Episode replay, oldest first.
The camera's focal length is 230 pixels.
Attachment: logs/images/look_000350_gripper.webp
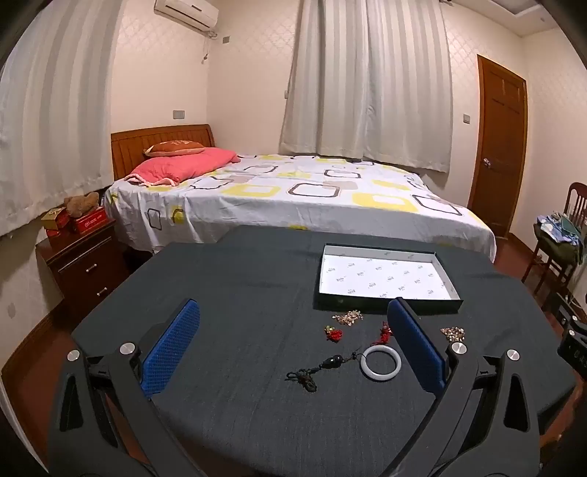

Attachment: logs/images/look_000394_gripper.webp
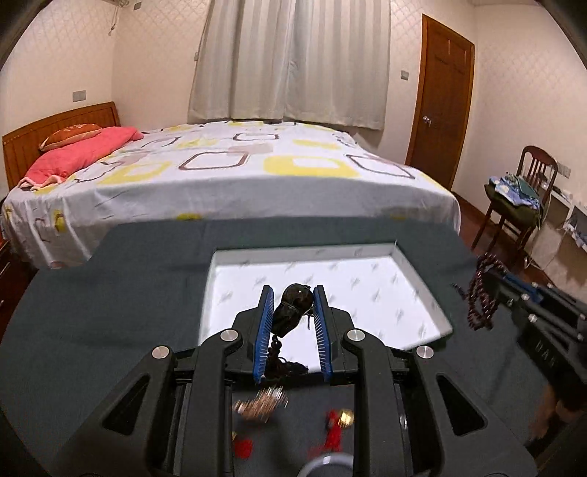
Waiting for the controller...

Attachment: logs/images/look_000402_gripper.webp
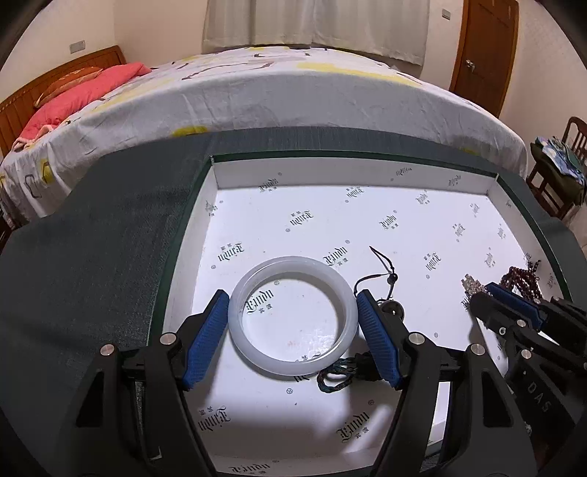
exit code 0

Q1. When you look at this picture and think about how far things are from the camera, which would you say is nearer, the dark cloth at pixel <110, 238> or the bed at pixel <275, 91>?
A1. The dark cloth.

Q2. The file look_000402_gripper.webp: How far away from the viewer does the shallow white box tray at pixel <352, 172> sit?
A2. Roughly 193 millimetres.

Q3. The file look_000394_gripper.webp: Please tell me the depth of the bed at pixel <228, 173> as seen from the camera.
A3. Roughly 559 millimetres.

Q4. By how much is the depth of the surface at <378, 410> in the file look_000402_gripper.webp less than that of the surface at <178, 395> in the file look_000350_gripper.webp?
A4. 153 millimetres.

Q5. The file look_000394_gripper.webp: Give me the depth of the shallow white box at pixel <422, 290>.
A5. Roughly 315 millimetres.

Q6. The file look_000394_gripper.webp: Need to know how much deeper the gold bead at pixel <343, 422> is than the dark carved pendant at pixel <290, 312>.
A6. Roughly 57 millimetres.

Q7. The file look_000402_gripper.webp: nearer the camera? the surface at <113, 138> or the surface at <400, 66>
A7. The surface at <113, 138>.

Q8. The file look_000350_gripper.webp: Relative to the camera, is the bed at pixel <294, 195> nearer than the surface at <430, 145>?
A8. Yes.

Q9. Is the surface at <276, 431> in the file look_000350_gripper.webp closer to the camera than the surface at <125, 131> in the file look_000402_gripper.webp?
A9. Yes.

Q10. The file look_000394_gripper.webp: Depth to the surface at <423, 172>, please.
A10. Roughly 2112 millimetres.

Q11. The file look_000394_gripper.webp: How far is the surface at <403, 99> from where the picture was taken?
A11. Roughly 1674 millimetres.

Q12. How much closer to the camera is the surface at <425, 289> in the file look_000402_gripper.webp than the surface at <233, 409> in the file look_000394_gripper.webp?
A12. 44 millimetres.

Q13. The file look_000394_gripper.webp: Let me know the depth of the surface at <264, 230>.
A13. Roughly 493 millimetres.

